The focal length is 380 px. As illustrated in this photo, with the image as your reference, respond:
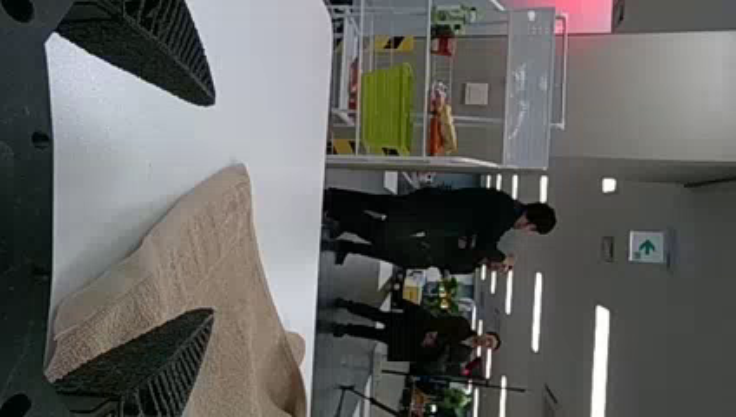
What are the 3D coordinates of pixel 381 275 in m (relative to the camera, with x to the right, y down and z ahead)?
(0.229, 1.223, 6.735)

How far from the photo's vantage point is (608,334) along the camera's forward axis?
3.721m

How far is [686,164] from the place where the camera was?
6.566 ft

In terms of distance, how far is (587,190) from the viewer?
448.1 cm

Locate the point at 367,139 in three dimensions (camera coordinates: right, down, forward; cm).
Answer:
(-0.5, -28.2, 158.2)

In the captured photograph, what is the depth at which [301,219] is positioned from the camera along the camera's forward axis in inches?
20.53

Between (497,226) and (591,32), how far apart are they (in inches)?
49.12

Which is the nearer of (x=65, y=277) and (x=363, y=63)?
(x=65, y=277)

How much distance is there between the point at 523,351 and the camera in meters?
6.773

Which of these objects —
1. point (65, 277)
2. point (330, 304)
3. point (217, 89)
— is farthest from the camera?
point (330, 304)

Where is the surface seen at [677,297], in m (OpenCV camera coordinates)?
(2.248, 0.661, 2.701)

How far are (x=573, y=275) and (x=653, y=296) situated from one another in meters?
1.787

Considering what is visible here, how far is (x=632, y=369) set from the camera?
3242 millimetres

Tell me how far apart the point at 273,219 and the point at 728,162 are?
8.082 ft

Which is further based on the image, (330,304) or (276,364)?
(330,304)

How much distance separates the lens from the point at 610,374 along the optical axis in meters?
3.653

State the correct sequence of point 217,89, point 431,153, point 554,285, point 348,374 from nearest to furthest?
1. point 217,89
2. point 431,153
3. point 348,374
4. point 554,285

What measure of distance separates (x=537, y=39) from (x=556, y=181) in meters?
4.582

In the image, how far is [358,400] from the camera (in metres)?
5.229

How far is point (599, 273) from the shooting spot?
4.016 m

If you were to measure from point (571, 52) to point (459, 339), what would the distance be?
267.5cm

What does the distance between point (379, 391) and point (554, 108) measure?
612.9 cm

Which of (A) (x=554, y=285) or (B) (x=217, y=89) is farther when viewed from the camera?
(A) (x=554, y=285)
